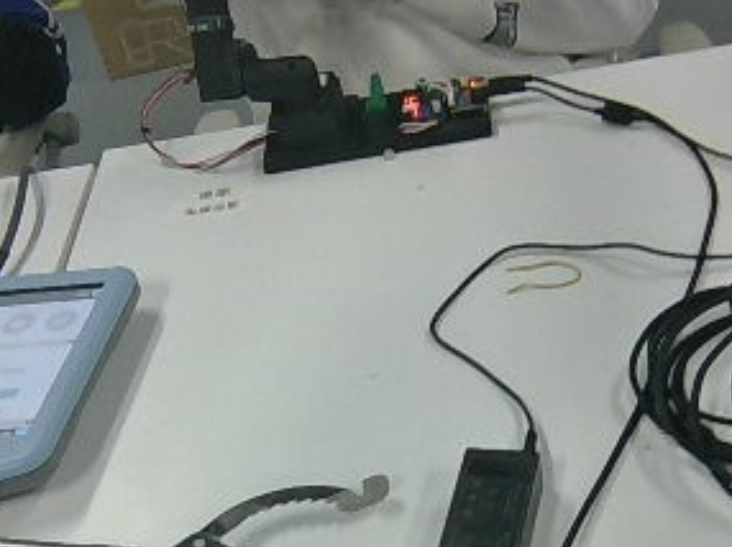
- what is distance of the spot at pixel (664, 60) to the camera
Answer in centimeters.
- Approximately 106 centimeters.
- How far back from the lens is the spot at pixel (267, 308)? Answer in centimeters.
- About 88 centimeters from the camera.
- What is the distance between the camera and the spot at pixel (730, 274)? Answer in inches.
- 32 inches, roughly.
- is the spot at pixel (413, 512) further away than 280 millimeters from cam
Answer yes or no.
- yes
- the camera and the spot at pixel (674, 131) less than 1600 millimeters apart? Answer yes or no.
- yes
